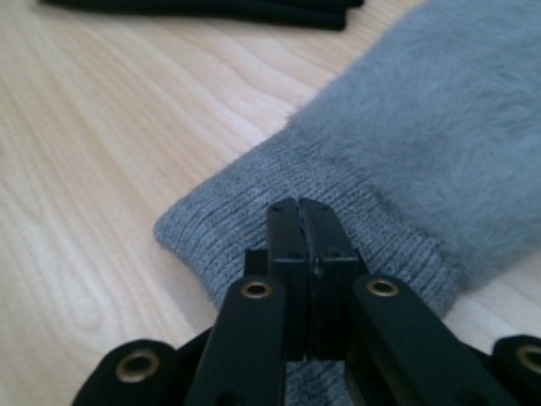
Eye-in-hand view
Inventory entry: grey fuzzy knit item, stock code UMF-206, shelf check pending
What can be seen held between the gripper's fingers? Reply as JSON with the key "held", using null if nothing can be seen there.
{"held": null}

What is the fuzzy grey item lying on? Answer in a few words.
On a light wood-grain surface.

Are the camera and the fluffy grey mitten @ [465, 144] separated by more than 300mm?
No

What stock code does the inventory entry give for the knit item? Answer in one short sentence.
The stock code is UMF-206.

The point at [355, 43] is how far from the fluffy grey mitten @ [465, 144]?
80mm

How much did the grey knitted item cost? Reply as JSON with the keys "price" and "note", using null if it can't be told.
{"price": null, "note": "The photo does not show what it cost."}

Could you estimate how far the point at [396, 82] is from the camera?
155mm

